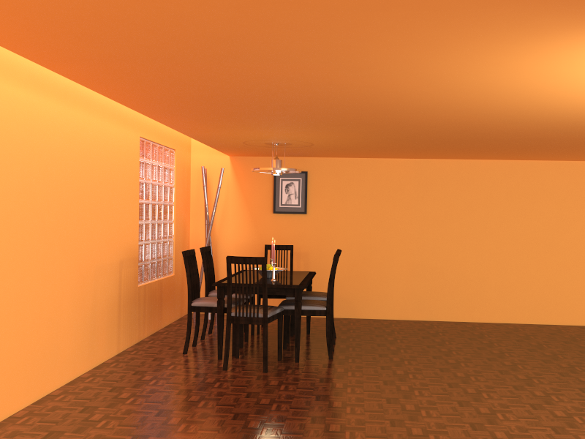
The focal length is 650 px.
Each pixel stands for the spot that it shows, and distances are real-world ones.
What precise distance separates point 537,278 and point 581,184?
108 cm

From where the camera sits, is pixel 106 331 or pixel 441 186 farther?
pixel 441 186

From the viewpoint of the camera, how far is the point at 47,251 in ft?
12.6

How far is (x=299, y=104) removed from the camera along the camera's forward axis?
3668 millimetres

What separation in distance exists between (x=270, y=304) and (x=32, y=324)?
357 centimetres

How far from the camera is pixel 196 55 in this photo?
2596 millimetres

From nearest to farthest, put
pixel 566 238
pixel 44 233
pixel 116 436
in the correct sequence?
pixel 116 436 < pixel 44 233 < pixel 566 238

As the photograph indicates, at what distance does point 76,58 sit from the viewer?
2.71 m

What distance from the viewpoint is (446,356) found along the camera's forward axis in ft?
16.6

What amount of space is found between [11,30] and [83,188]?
2100mm

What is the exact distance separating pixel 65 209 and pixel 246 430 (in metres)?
1.81

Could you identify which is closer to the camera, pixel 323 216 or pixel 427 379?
pixel 427 379

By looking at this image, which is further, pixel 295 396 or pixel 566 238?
pixel 566 238

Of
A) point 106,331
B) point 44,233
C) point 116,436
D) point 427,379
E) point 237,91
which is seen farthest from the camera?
point 106,331

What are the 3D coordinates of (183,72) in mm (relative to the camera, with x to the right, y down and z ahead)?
(-483, -653, 2924)

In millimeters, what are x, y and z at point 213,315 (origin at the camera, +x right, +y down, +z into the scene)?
(-717, 870, 5858)

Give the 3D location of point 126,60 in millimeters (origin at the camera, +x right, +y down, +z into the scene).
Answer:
(-683, -656, 2715)

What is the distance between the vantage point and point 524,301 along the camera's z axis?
265 inches

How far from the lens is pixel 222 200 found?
7.05 metres

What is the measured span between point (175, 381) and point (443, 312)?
3.54m

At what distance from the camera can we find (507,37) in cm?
223

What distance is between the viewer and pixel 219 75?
2.97 metres

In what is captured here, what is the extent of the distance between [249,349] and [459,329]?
2.27 m
